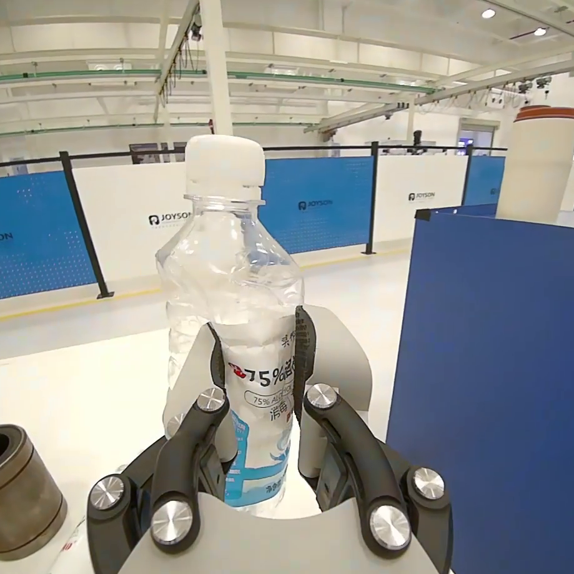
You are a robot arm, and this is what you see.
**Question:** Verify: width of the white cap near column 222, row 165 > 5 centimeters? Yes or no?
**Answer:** no

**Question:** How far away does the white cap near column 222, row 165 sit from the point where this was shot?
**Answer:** 9.8 centimeters from the camera.

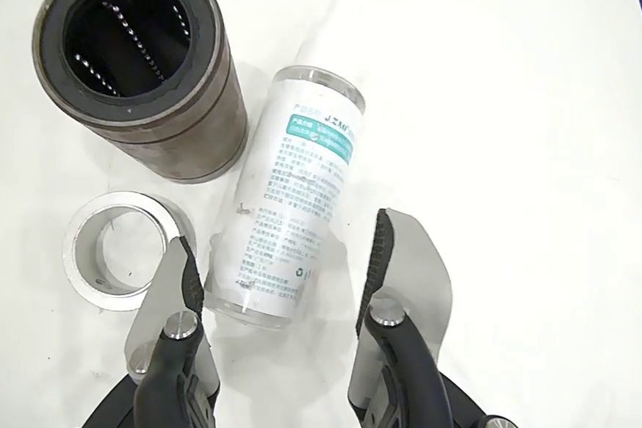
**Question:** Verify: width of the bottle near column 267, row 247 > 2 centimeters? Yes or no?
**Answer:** yes

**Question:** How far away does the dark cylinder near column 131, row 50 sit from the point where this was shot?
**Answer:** 11.8 centimeters from the camera.

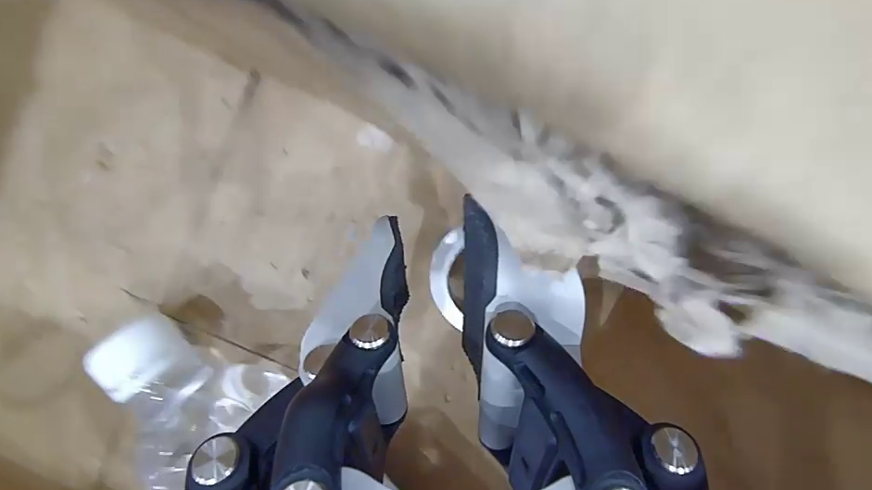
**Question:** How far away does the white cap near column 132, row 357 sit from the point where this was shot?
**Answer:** 15.3 centimeters from the camera.

